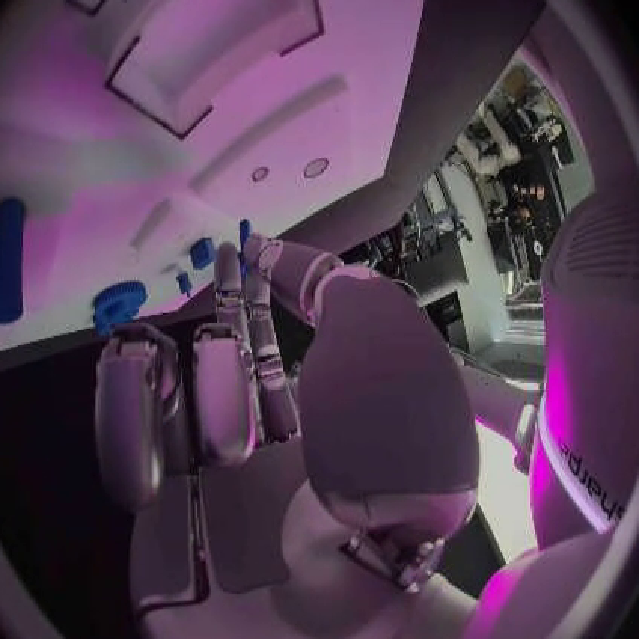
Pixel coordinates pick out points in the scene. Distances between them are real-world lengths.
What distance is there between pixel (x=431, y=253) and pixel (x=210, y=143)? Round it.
1.58 m

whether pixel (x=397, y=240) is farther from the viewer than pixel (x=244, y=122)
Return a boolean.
true

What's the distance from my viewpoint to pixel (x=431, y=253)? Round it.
1.36 m

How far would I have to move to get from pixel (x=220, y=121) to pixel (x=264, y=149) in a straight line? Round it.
0.04 m

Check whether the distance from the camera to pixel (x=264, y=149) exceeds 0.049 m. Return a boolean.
true

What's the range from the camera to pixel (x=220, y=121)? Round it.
0.08 m

